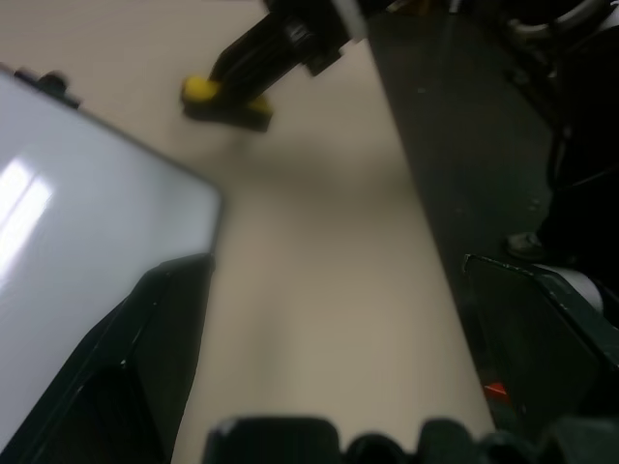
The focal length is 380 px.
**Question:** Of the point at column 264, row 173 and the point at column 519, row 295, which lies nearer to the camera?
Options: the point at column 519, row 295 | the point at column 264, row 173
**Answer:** the point at column 519, row 295

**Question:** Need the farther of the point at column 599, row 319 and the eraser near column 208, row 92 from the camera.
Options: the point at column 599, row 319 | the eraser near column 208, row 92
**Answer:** the eraser near column 208, row 92

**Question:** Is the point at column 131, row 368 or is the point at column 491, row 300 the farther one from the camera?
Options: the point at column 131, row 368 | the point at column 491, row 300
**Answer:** the point at column 491, row 300

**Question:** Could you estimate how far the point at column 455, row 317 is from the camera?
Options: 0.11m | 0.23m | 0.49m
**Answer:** 0.23m

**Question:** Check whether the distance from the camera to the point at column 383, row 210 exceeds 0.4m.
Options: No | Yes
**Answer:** No

